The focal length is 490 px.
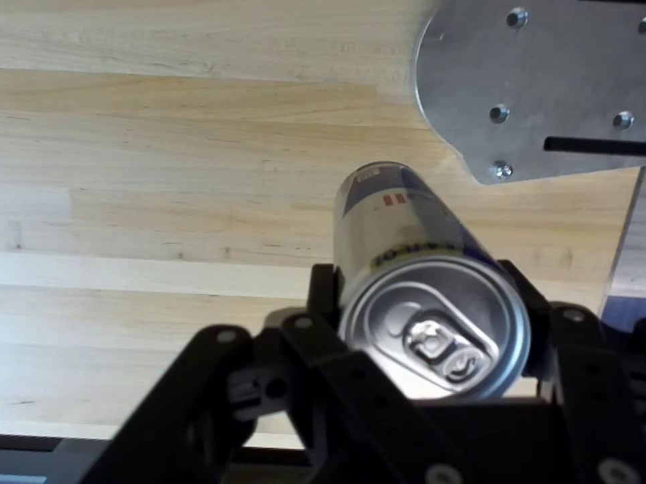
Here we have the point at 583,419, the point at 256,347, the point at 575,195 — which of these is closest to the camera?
the point at 583,419

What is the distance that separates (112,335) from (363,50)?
1.185 feet

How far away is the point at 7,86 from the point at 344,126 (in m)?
0.279

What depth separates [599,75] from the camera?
0.394 meters

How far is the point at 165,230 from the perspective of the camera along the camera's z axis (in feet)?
1.483

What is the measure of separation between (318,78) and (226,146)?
0.318 feet

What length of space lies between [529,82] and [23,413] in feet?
1.952

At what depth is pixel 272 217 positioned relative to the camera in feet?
1.466

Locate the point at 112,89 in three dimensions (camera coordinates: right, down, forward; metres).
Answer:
(-0.174, -0.125, 0.405)

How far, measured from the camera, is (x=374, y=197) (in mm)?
196

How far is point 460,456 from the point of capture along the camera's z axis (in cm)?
7.5

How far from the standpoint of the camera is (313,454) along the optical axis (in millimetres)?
112

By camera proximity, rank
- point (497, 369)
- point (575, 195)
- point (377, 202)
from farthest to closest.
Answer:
point (575, 195)
point (377, 202)
point (497, 369)

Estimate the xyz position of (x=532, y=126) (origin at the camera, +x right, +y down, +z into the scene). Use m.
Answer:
(0.172, -0.095, 0.408)

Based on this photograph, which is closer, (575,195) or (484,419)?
(484,419)

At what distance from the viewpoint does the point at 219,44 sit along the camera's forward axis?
15.46 inches

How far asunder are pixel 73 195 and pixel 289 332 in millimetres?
389

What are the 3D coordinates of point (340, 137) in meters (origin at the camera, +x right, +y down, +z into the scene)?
(0.015, -0.089, 0.420)

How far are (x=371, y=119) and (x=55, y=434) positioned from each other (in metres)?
0.478

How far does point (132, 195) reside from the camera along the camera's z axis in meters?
0.440

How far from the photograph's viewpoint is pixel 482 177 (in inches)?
16.68

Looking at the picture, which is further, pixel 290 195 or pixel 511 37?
pixel 290 195

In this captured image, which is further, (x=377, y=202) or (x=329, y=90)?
(x=329, y=90)
